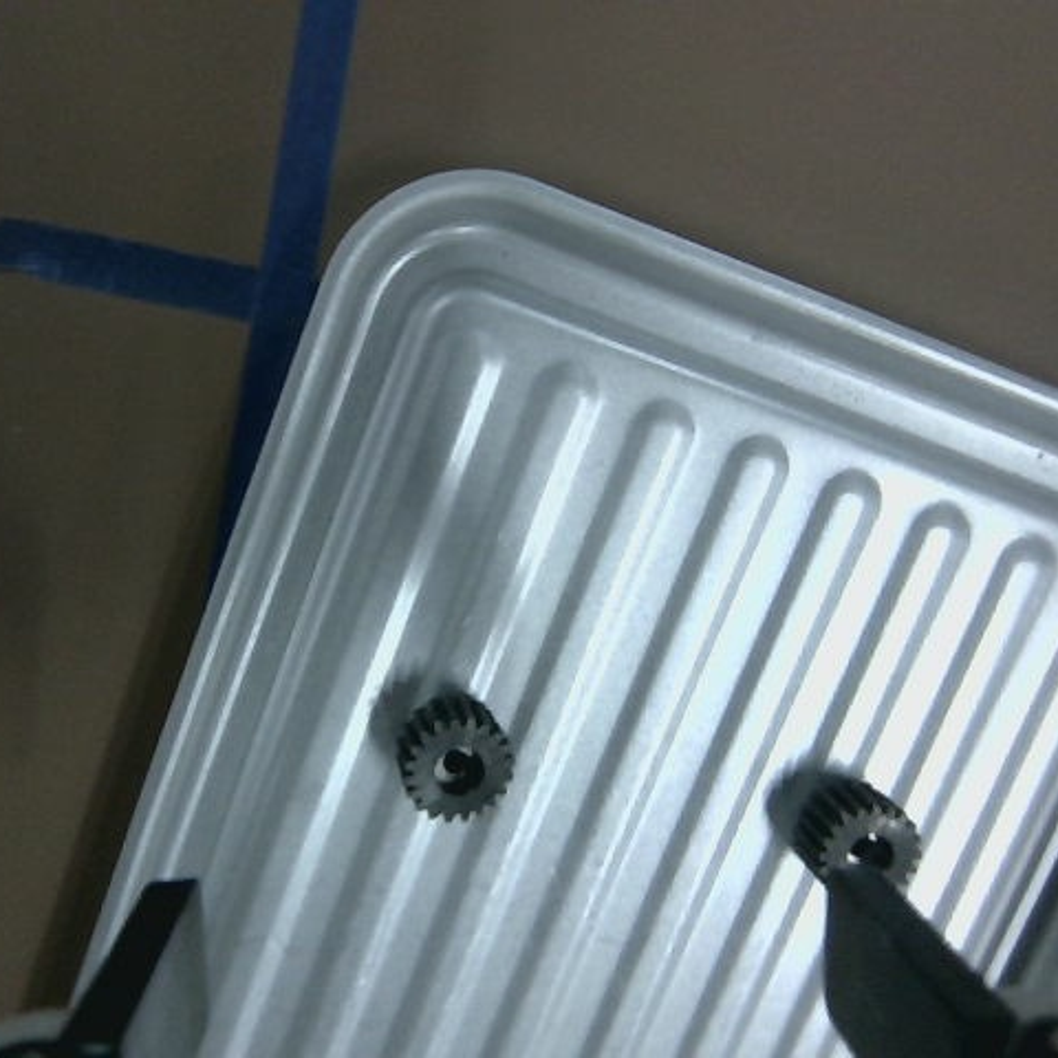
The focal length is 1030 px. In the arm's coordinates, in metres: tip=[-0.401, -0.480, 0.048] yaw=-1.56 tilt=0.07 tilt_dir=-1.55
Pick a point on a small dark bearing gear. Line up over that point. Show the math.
Small dark bearing gear: at (455, 748)
Spot straight below the gripper: (482, 813)
Gap right in the image ≈ -0.005 m
Gap up in the image ≈ 0.011 m
Image right, in the arm's axes = (cos(yaw), sin(yaw)) = (cos(-1.56), sin(-1.56)) = (0.011, -1.000)
Image up, in the arm's axes = (-sin(yaw), cos(yaw)) = (1.000, 0.011)
Move = gap right · image right + gap up · image up = -0.005 · (0.011, -1.000) + 0.011 · (1.000, 0.011) = (0.011, 0.005) m
Goal = tip + move = (-0.401, -0.480) + (0.011, 0.005) = (-0.390, -0.475) m
Length of the move = √(0.011² + 0.005²) = 0.012 m
Already lined up (within 0.02 m)? 0.012 < 0.02, so yes
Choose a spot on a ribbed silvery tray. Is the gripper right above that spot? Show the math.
Ribbed silvery tray: at (600, 479)
Spot straight below the gripper: (482, 813)
Gap right in the image ≈ 0.025 m
Gap up in the image ≈ 0.062 m
Image right, in the arm's axes = (cos(yaw), sin(yaw)) = (cos(-1.56), sin(-1.56)) = (0.011, -1.000)
Image up, in the arm's axes = (-sin(yaw), cos(yaw)) = (1.000, 0.011)
Move = gap right · image right + gap up · image up = 0.025 · (0.011, -1.000) + 0.062 · (1.000, 0.011) = (0.062, -0.024) m
Goal = tip + move = (-0.401, -0.480) + (0.062, -0.024) = (-0.339, -0.504) m
Length of the move = √(0.062² + (-0.024)²) = 0.066 m
Lined up (within 0.02 m)? 0.066 ≥ 0.02, so no
